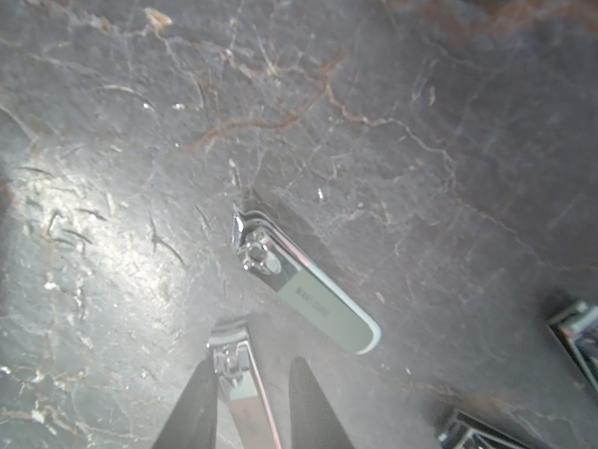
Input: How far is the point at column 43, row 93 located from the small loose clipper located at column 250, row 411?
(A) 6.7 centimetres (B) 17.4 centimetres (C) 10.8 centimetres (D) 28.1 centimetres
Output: (C)
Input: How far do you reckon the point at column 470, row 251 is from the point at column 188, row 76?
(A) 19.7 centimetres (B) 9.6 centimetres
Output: (B)
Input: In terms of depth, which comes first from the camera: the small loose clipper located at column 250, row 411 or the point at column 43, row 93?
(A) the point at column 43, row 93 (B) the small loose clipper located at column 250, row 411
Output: (A)
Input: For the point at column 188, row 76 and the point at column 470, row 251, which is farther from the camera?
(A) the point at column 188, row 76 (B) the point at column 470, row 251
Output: (B)
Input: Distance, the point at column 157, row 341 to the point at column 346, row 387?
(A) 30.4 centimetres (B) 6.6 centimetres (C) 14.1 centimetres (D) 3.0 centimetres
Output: (B)
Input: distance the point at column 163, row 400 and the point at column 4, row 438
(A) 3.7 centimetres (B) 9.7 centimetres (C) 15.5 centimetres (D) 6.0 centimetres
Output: (D)
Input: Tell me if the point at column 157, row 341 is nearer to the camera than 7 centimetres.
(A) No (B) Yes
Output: (A)
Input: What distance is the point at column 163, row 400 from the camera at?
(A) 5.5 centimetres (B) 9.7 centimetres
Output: (B)
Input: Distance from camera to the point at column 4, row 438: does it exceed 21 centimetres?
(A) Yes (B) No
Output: (B)
